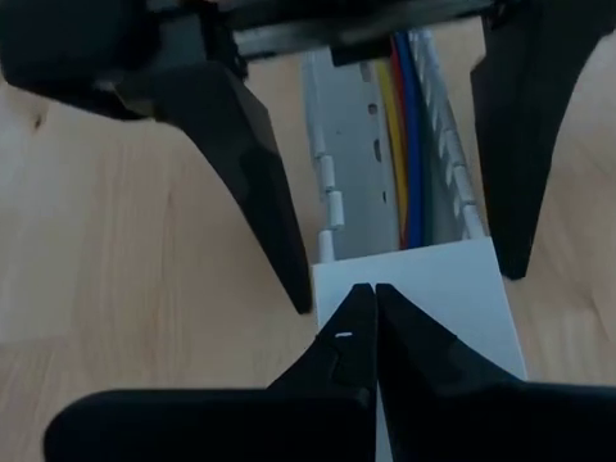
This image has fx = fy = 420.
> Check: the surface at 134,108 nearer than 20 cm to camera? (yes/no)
yes
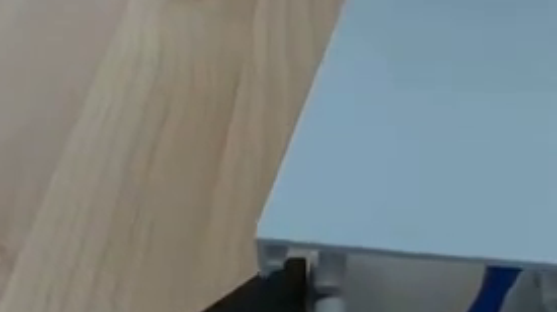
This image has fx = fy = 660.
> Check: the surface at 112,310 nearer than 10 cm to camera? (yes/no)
no
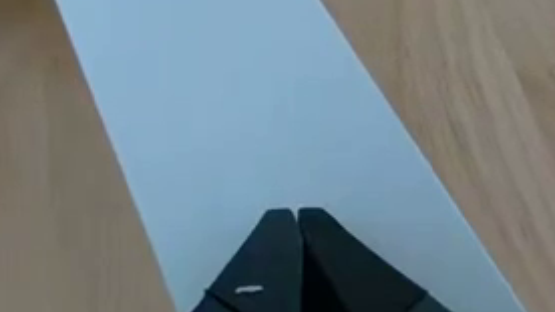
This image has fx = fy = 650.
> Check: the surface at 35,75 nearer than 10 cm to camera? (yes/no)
no
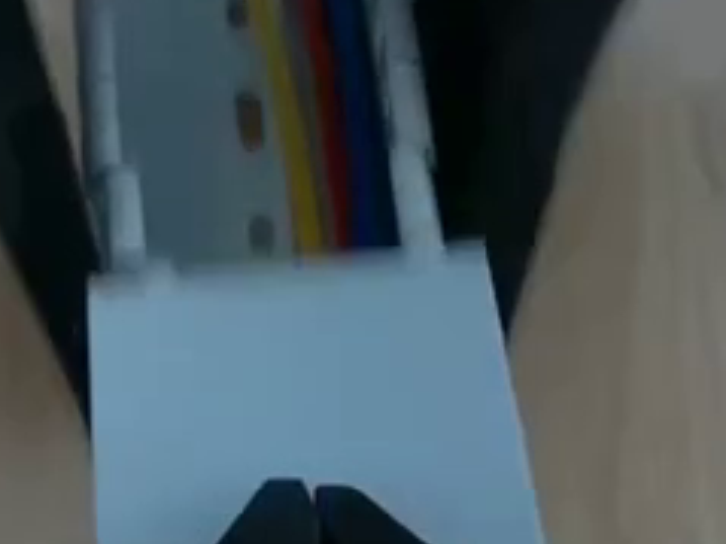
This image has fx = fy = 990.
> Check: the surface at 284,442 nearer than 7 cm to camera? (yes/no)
no
